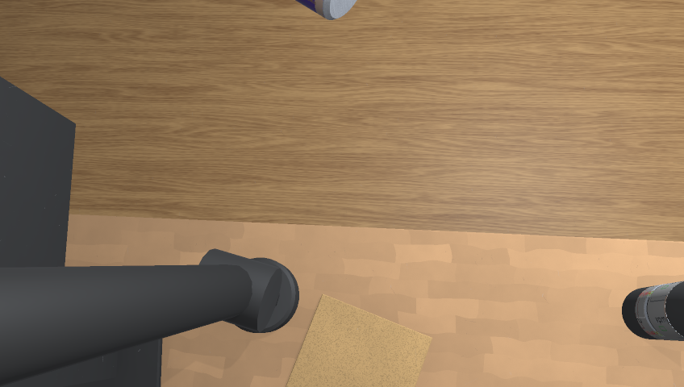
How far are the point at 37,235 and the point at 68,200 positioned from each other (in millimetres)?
72

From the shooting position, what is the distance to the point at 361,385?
66.6 cm

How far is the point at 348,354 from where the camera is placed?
675 mm

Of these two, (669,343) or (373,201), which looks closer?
(669,343)

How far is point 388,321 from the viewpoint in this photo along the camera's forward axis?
0.679 m

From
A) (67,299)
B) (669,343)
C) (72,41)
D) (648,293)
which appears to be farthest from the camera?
(72,41)

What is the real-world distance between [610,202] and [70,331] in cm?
129.6

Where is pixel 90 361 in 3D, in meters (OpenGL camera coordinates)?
(-0.288, -0.193, -0.652)

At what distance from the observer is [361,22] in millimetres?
1493

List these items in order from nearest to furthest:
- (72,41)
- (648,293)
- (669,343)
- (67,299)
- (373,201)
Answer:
1. (67,299)
2. (648,293)
3. (669,343)
4. (373,201)
5. (72,41)

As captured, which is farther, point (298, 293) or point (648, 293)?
point (298, 293)

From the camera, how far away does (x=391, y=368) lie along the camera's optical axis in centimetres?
66.7

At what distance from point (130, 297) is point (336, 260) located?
0.413m

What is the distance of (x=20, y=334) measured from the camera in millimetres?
236

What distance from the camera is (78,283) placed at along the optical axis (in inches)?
11.37

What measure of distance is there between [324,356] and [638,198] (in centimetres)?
97.3

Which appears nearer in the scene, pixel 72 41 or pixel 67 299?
pixel 67 299

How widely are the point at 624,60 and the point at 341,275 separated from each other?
1062mm

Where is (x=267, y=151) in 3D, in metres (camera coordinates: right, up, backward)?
(-0.188, 0.105, -1.437)

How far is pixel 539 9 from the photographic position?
1.452m

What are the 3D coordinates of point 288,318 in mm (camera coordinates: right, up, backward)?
(-65, -151, -689)

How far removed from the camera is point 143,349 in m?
0.713

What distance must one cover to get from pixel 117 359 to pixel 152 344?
0.048 metres
